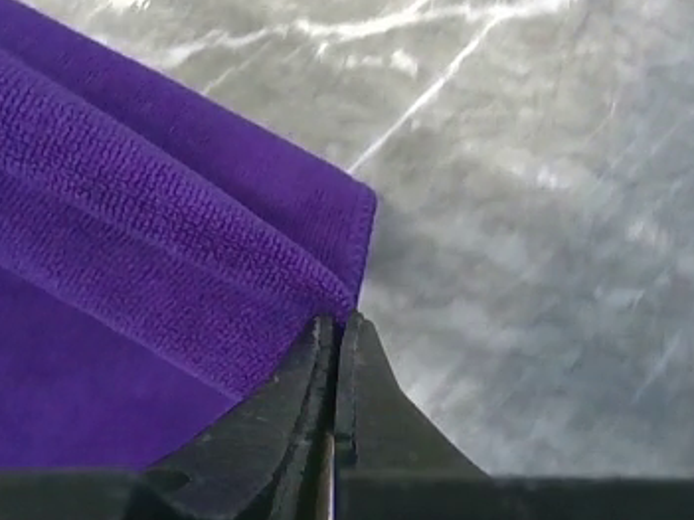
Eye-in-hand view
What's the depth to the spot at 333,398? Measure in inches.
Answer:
4.2 inches
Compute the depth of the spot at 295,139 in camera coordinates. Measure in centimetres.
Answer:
23.1 centimetres
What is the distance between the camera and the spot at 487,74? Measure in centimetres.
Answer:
23.4 centimetres
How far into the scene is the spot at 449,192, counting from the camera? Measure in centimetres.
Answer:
24.0 centimetres
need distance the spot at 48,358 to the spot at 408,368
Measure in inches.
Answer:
4.3 inches
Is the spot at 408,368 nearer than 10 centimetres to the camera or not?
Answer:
No
